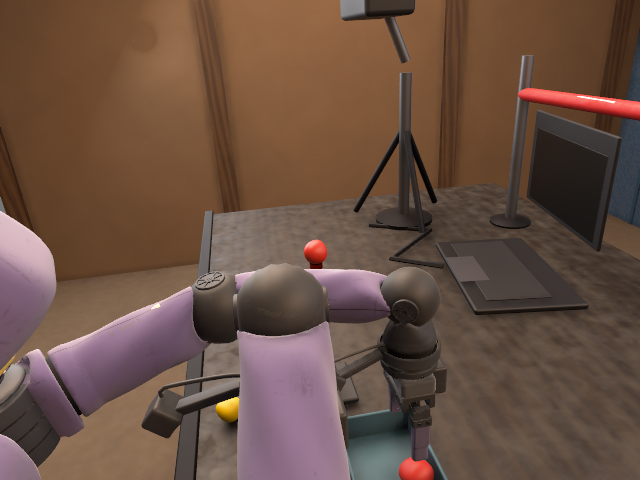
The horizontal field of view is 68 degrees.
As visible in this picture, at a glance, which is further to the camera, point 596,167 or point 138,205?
point 138,205

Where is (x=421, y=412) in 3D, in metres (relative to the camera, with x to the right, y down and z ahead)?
(0.109, 0.186, 0.511)

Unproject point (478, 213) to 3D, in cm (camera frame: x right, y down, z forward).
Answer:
(51.6, -8.6, 154.5)

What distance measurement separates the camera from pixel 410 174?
1391 mm

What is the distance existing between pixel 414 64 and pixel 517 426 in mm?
2487

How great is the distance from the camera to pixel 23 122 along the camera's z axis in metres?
2.551

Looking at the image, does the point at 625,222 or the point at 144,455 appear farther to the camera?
the point at 625,222

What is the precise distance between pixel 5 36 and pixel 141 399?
193.8 cm

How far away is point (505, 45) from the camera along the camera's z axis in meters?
2.867

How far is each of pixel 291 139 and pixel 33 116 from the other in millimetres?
1401

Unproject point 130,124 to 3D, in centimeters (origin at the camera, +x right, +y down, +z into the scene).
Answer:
(-105.9, -64.6, 265.3)

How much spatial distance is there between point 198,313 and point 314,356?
27.8 centimetres

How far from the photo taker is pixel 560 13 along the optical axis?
285.3cm

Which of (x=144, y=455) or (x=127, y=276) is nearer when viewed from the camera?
(x=144, y=455)

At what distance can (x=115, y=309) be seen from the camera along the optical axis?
257.2 centimetres

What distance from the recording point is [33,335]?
2382 millimetres

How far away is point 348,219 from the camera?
1.561 metres

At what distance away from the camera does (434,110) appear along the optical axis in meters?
2.941

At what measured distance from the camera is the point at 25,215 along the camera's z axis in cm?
270.8

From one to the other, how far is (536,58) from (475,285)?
2422mm

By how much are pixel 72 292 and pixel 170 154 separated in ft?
3.258

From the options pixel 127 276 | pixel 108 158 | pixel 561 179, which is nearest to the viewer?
pixel 561 179

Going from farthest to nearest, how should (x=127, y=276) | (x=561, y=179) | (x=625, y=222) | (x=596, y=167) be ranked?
(x=625, y=222)
(x=127, y=276)
(x=561, y=179)
(x=596, y=167)
